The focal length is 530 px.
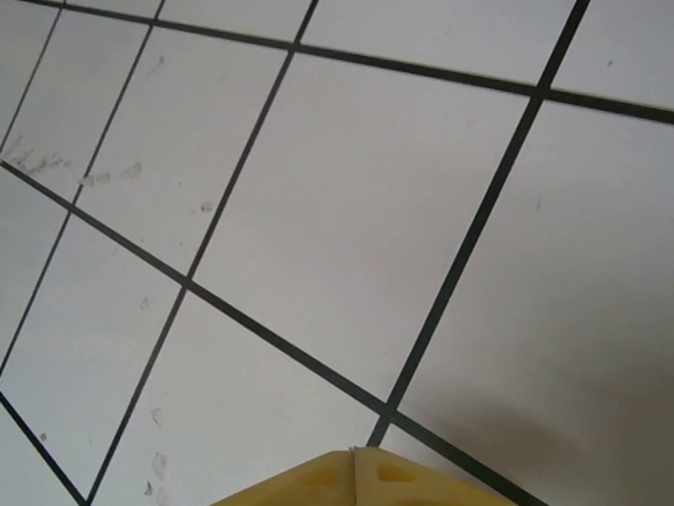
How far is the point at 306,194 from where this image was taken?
186 millimetres

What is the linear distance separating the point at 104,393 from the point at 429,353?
0.475 feet

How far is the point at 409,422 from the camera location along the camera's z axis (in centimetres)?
14.5

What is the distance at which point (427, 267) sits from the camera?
0.154 metres

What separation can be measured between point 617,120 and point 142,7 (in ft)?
0.780

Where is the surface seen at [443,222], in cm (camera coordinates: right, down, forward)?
(3.1, -0.9, 15.5)

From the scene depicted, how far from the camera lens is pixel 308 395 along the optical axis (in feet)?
0.538

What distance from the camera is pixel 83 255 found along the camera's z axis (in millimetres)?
249

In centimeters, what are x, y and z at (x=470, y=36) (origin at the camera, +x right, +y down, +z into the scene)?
(4.1, -6.7, 16.6)

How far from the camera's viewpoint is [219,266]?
0.199 meters

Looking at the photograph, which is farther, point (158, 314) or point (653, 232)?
point (158, 314)

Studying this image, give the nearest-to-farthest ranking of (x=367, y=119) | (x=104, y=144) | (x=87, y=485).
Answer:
(x=367, y=119), (x=87, y=485), (x=104, y=144)

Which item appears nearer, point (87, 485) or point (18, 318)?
point (87, 485)

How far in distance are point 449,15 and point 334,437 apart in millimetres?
138

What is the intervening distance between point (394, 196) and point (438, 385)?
0.059m

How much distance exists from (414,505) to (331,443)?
91mm

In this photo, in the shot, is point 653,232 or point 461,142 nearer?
point 653,232

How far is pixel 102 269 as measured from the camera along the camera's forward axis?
23.9 cm

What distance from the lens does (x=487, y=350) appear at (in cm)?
13.8

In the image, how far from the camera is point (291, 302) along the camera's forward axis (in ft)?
0.580

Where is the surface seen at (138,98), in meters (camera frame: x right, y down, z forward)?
(-0.095, -0.074, 0.256)

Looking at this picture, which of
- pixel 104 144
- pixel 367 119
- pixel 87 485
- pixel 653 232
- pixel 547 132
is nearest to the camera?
pixel 653 232

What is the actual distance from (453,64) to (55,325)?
0.687ft
